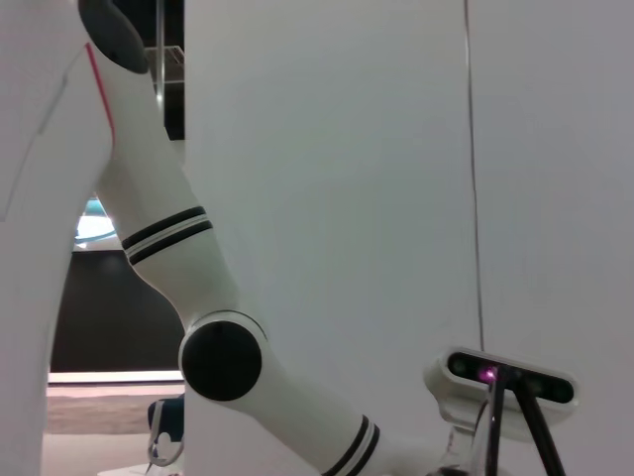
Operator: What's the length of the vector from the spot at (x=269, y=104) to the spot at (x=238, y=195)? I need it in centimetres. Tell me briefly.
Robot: distance from the spot at (x=269, y=104) to the spot at (x=238, y=195) is roughly 12.3 cm
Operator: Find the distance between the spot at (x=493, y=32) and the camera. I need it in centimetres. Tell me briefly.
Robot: Along the camera's viewing axis, the spot at (x=493, y=32) is 75.6 cm out.
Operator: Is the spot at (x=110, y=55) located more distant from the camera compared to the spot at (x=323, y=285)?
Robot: no
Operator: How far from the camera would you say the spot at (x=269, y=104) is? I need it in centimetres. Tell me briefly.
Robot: Seen from the camera, the spot at (x=269, y=104) lies at a depth of 76.1 cm.
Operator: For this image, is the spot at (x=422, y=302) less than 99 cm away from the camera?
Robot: yes
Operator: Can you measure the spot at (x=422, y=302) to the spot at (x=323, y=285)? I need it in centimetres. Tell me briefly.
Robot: The spot at (x=422, y=302) and the spot at (x=323, y=285) sit about 12.2 cm from each other.
